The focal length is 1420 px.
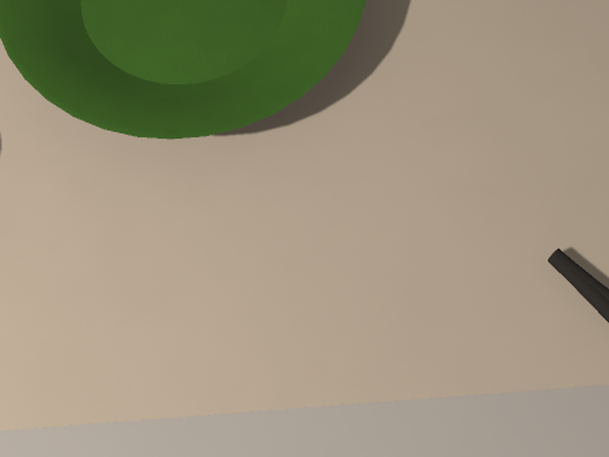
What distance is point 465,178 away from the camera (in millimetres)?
555

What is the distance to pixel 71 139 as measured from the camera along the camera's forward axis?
1.864ft

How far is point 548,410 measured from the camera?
51.4cm

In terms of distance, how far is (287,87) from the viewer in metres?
0.56

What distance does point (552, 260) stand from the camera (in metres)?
0.53

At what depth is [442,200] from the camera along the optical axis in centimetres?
55.2
